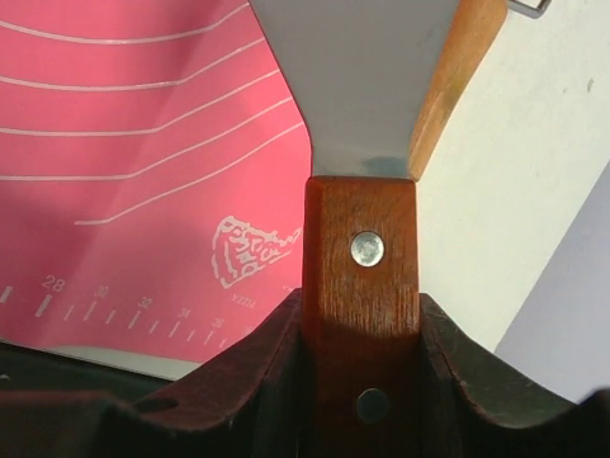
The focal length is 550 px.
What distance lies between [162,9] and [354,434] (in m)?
0.121

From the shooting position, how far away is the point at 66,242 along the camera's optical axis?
16.6 centimetres

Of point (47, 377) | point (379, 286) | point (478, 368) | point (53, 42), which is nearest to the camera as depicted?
point (478, 368)

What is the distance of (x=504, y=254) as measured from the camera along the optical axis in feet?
1.472

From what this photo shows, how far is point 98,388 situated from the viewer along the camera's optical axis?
0.662ft

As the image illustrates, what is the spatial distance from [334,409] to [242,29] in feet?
0.396

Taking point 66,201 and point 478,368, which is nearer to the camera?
point 478,368

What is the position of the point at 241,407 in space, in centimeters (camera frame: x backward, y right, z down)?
(-6.8, -0.8, 2.2)

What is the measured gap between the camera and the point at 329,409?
0.105 metres

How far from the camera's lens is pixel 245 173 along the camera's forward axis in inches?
8.00

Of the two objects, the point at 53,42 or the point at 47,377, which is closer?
the point at 53,42

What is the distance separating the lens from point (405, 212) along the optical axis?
0.112m

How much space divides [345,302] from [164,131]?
91mm

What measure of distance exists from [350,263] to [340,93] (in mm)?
36

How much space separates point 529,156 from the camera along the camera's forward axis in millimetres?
394

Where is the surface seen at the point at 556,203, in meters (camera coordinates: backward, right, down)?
(-0.490, 0.234, -0.024)

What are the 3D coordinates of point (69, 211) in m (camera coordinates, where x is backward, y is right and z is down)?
(-0.162, -0.065, -0.005)

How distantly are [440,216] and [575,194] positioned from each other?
27.1 cm

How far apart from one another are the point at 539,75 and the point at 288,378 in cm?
32.3

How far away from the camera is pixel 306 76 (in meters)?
0.116

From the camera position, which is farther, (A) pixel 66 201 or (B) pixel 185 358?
(B) pixel 185 358

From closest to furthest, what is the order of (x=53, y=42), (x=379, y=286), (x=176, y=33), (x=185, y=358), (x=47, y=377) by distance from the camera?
(x=379, y=286), (x=53, y=42), (x=176, y=33), (x=47, y=377), (x=185, y=358)

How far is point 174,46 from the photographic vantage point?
0.162m
